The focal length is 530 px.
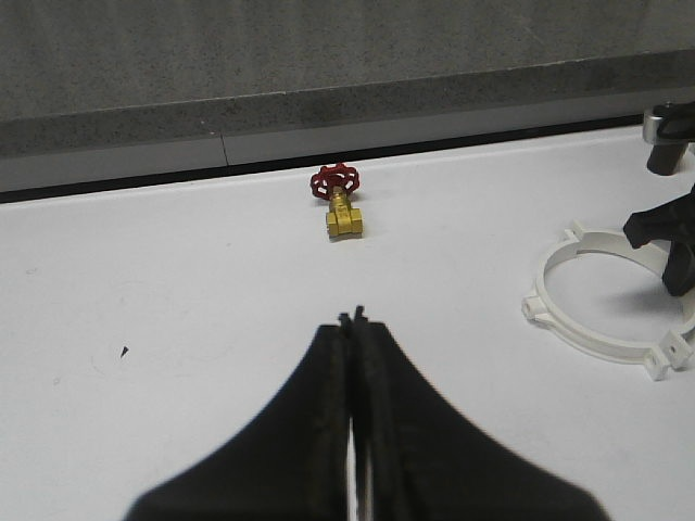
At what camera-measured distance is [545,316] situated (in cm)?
42.4

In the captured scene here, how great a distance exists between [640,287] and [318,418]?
0.46m

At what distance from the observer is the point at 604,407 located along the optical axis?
37.6cm

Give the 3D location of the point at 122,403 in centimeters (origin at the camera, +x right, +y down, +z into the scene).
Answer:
(-16.7, 12.3, 39.5)

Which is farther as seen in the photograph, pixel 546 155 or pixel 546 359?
pixel 546 155

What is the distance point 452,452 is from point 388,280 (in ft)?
1.34

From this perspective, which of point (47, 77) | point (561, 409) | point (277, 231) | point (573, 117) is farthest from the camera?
point (573, 117)

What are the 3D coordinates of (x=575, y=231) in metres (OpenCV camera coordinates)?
(0.211, -0.004, 0.499)

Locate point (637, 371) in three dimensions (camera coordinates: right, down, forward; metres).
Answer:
(0.214, 0.100, 0.397)

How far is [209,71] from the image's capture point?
0.59m

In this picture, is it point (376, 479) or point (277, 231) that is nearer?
point (376, 479)

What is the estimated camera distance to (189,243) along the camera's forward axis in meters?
0.53

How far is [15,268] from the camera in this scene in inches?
20.04

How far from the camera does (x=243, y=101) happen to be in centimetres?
54.7

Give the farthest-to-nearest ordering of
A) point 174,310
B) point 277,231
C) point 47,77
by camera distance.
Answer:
point 47,77, point 277,231, point 174,310

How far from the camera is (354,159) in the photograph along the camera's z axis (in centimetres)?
63.2

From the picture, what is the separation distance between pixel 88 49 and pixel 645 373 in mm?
673

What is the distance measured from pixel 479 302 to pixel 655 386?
13.9 centimetres

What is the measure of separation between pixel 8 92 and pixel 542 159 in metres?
0.58

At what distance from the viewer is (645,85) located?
612 millimetres

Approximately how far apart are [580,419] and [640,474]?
4.6 cm

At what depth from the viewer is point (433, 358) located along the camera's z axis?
413mm

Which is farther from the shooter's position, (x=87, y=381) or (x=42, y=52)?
(x=42, y=52)
